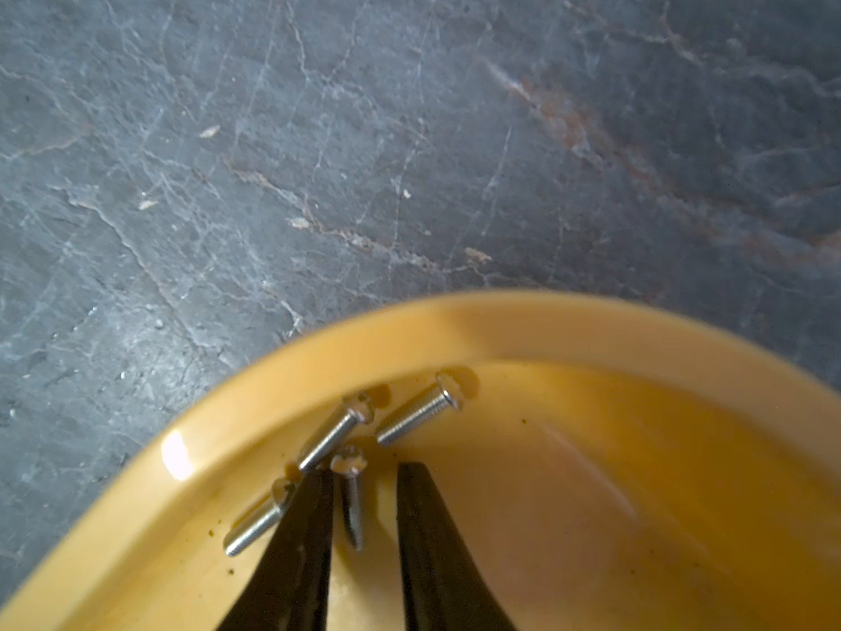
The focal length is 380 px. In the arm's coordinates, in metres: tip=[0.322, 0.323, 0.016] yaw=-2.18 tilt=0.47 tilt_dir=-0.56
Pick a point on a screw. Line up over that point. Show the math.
Screw: at (443, 396)
Spot straight below the gripper: (367, 498)
Error right in the image: about 0.018 m
Error up in the image: about 0.025 m
Image right, in the arm's axes = (cos(yaw), sin(yaw)) = (cos(-2.18), sin(-2.18)) = (-0.572, -0.820)
Image up, in the arm's axes = (-sin(yaw), cos(yaw)) = (0.820, -0.572)
Move = error right * image right + error up * image up = 0.018 * (-0.572, -0.820) + 0.025 * (0.820, -0.572) = (0.010, -0.029) m
New position = tip + move = (0.322, 0.323) + (0.010, -0.029) = (0.332, 0.294) m
Length of the move = sqrt(0.010^2 + (-0.029)^2) = 0.031 m
Lined up before the move (within 0.02 m)? 0.031 >= 0.02, so no
